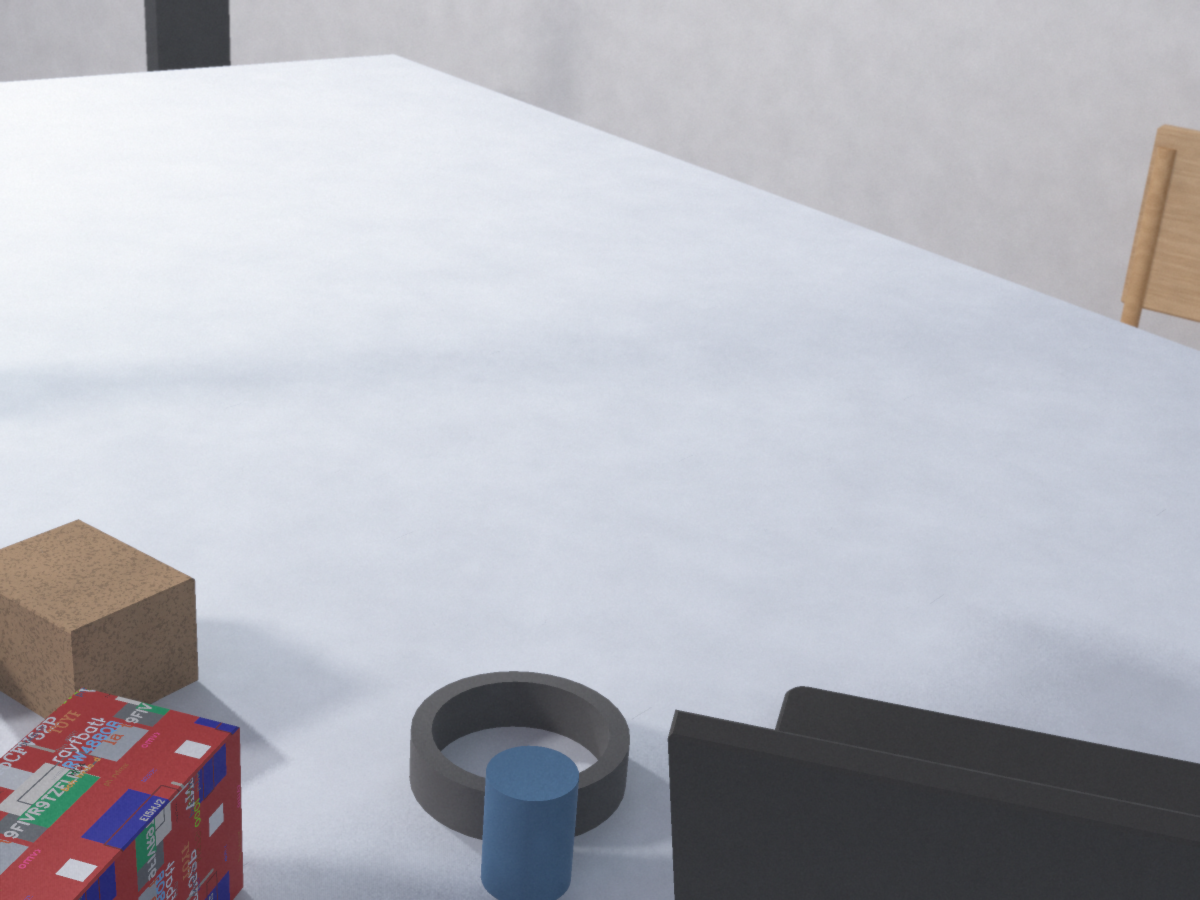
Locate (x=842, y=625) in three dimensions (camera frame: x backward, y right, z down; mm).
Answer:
(-848, 126, 91)

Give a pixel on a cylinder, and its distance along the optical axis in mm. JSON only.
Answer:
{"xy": [529, 824], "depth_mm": 616}

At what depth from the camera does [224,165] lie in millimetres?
1570

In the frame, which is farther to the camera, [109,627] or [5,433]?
[5,433]

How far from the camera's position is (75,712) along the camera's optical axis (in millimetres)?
599

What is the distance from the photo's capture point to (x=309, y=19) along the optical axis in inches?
144.06

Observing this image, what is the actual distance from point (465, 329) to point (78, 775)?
0.68 m

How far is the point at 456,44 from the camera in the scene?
3.44m

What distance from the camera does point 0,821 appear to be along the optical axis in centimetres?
53.9

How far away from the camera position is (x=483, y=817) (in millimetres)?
662

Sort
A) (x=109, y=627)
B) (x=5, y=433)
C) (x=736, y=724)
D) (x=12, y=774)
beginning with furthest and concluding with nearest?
(x=5, y=433) → (x=109, y=627) → (x=12, y=774) → (x=736, y=724)

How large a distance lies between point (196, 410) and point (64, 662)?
36.3 cm

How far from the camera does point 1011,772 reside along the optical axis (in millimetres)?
716

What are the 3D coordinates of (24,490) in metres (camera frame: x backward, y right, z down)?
(-0.921, -0.324, 0.023)

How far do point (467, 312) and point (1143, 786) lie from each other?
0.68m

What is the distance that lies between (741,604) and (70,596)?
339 millimetres

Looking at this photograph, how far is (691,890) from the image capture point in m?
0.45

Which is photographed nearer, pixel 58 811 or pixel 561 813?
pixel 58 811
